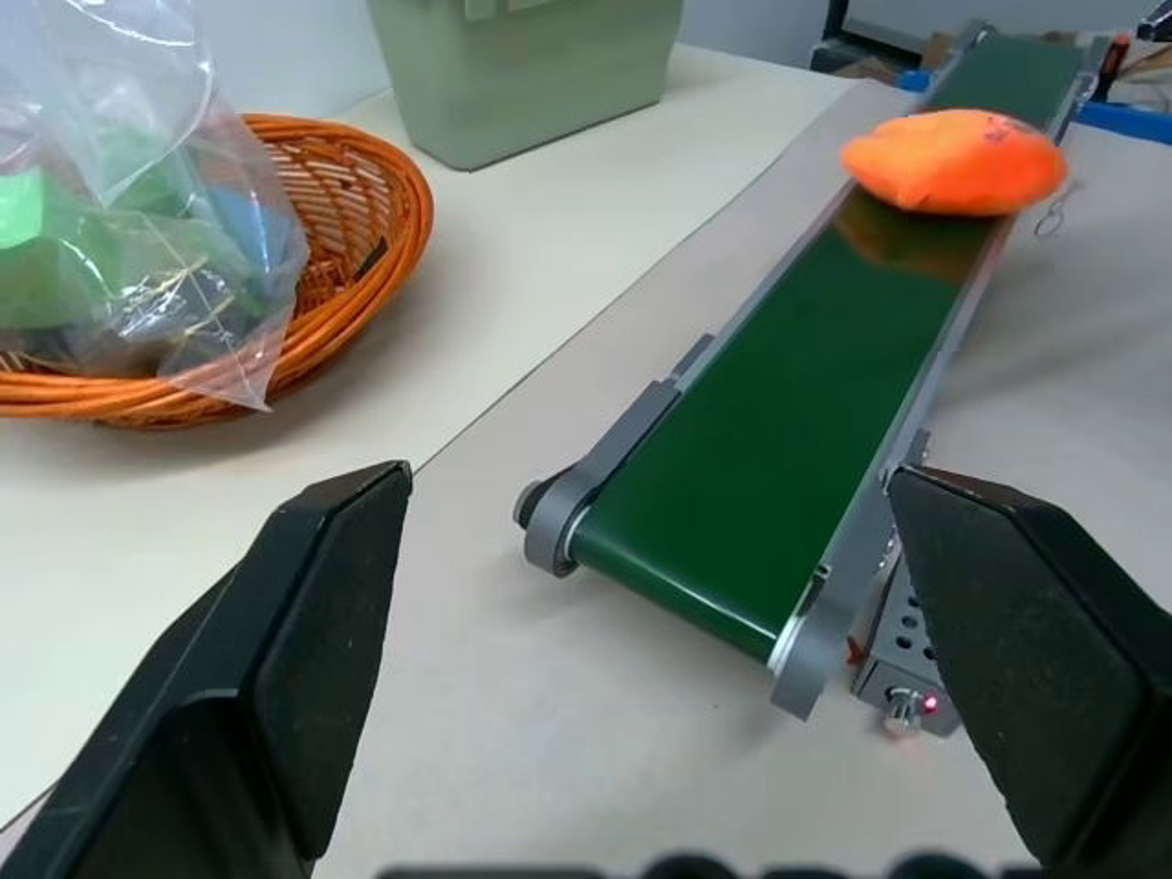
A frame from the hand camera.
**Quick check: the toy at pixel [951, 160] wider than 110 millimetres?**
No.

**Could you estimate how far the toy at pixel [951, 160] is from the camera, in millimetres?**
373 millimetres.

